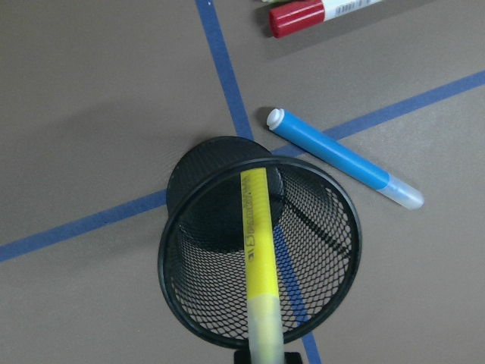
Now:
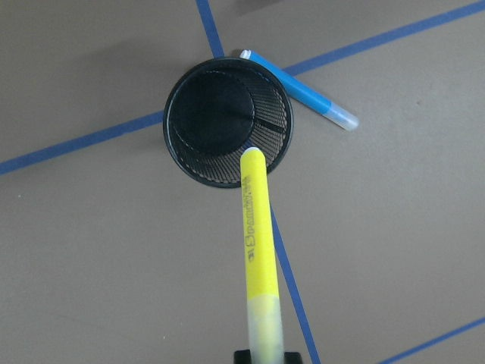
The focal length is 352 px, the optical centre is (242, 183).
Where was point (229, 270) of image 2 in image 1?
out of view
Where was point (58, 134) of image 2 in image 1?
[15, 228]
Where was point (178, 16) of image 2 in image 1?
[183, 65]
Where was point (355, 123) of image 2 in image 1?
[420, 201]
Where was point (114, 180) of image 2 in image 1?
[93, 286]
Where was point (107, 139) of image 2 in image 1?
[83, 233]
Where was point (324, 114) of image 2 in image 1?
[380, 190]
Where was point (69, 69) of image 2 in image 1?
[29, 140]
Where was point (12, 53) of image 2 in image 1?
out of view
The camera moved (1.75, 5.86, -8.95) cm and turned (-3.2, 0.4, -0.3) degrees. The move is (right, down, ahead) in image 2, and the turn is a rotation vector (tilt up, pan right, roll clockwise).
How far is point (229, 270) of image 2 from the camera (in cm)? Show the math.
In image 1: out of view, so can't triangulate
Depth ~ 38.1 cm
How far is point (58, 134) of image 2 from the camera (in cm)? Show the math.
In image 1: (15, 228)
Lens distortion: small
Corrected for the turn = (15, 228) rotated by (3.2, -0.4, 0.3) degrees = (13, 207)
Shift in y = 207 - 134 = 73 px
Pixels from centre = 207 - 183 = 24 px
Depth = (focal length * move down - pixels from centre * move ahead) / shift = (352 * 5.86 - 24 * (-8.95)) / 73 = (2062.72 - (-214.8)) / 73 = 2277.52 / 73 = 31.2 cm
